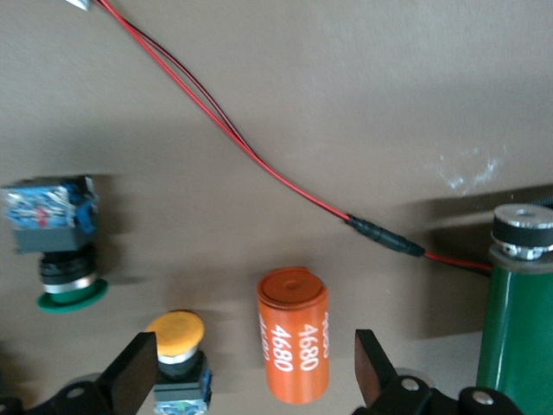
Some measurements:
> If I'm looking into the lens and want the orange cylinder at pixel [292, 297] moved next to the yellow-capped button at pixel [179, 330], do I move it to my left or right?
Right
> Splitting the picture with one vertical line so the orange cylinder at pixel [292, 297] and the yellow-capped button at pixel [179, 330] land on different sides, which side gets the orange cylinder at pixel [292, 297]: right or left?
Right
